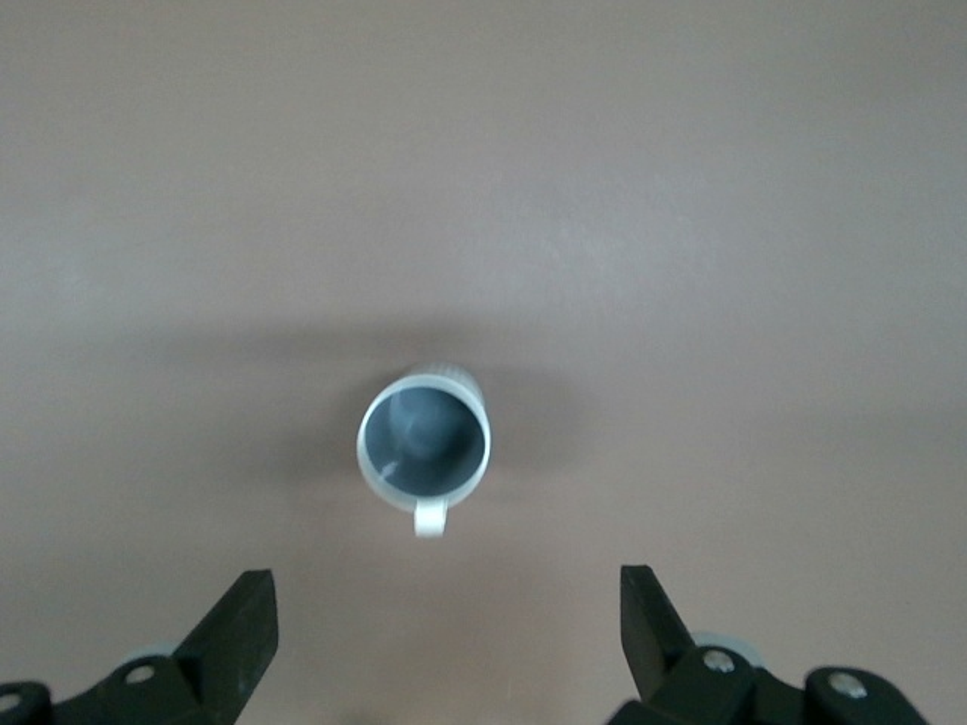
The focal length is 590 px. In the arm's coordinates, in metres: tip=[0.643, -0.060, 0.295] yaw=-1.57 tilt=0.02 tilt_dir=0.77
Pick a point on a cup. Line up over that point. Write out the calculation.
Cup: pixel (425, 429)
Spot straight below the gripper: (475, 403)
Error right in the image: about -0.038 m
Error up in the image: about -0.018 m
Image right, in the arm's axes = (cos(yaw), sin(yaw)) = (cos(-1.57), sin(-1.57)) = (0.001, -1.000)
Image up, in the arm's axes = (-sin(yaw), cos(yaw)) = (1.000, 0.001)
Move = error right * image right + error up * image up = -0.038 * (0.001, -1.000) + (-0.018) * (1.000, 0.001) = (-0.018, 0.038) m
New position = tip + move = (0.643, -0.060) + (-0.018, 0.038) = (0.625, -0.022) m
Distance to move = sqrt((-0.018)^2 + 0.038^2) = 0.042 m
Already lined up (within 0.02 m)? 0.042 >= 0.02, so no
